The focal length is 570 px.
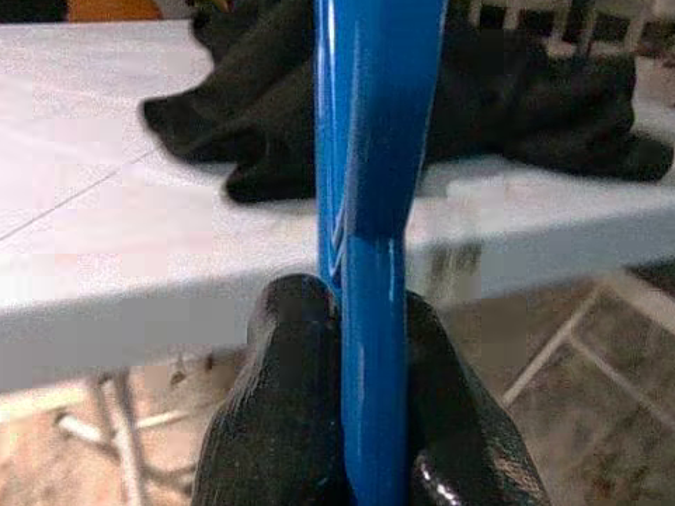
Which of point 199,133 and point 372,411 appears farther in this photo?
point 199,133

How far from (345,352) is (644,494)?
121.3 cm

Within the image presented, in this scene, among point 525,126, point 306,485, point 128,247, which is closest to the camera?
point 306,485

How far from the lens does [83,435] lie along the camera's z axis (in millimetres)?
992

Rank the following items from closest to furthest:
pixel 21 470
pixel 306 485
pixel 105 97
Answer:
pixel 306 485, pixel 105 97, pixel 21 470

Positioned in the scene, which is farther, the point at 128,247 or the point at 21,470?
the point at 21,470

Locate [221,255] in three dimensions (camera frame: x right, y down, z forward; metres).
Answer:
(-0.054, 0.001, 0.255)

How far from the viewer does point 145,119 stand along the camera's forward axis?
0.392 meters

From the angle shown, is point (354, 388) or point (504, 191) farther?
point (504, 191)

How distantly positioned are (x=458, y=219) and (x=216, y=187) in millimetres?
136

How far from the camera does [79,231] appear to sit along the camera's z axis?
0.262 meters

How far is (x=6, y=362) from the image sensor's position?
0.733 feet

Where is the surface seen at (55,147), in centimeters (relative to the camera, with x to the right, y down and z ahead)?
(-18.5, -6.9, 36.0)

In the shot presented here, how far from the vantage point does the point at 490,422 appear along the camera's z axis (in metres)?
0.063

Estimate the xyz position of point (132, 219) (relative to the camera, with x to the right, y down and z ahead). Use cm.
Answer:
(-10.3, -1.7, 27.8)

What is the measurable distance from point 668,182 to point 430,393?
1.342 feet

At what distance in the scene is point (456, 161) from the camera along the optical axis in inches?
15.47

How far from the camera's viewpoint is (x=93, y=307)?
23.1 cm

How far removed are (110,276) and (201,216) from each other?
0.067 meters

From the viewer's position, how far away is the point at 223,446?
60mm

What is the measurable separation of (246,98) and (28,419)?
949 millimetres

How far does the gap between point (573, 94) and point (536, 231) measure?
0.392 ft

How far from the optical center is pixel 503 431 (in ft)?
0.206
